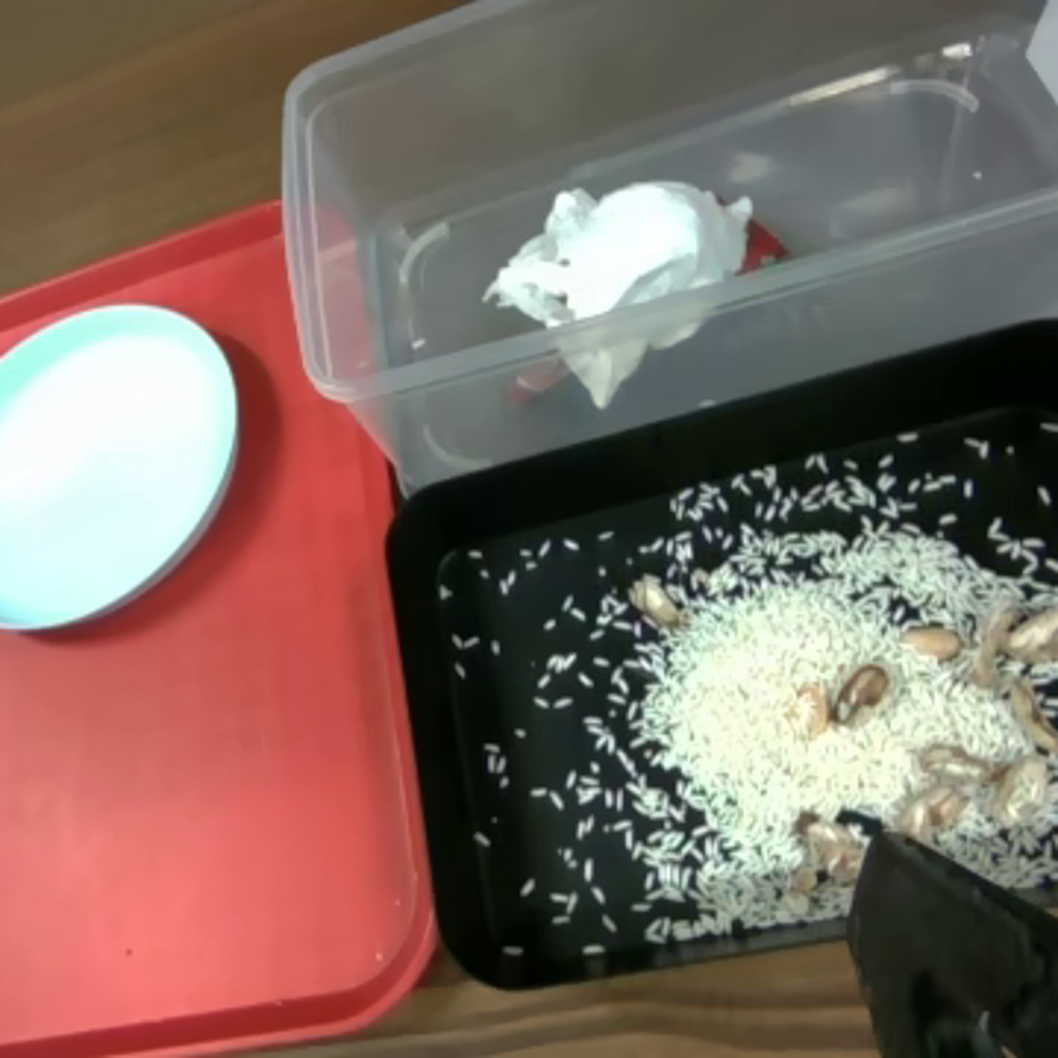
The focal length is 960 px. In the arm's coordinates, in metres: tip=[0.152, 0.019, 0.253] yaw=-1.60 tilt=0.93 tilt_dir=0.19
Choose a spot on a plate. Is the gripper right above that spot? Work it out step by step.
Plate: at (77, 465)
Going straight down, the gripper lands at: (619, 972)
Error right in the picture ≈ -0.253 m
Error up in the picture ≈ 0.241 m
Picture right, in the arm's axes = (cos(yaw), sin(yaw)) = (cos(-1.60), sin(-1.60)) = (-0.029, -1.000)
Picture up, in the arm's axes = (-sin(yaw), cos(yaw)) = (1.000, -0.029)
Move = error right * picture right + error up * picture up = -0.253 * (-0.029, -1.000) + 0.241 * (1.000, -0.029) = (0.248, 0.246) m
New position = tip + move = (0.152, 0.019) + (0.248, 0.246) = (0.400, 0.265) m
Length of the move = sqrt(0.248^2 + 0.246^2) = 0.349 m
Lined up (within 0.02 m)? 0.349 >= 0.02, so no
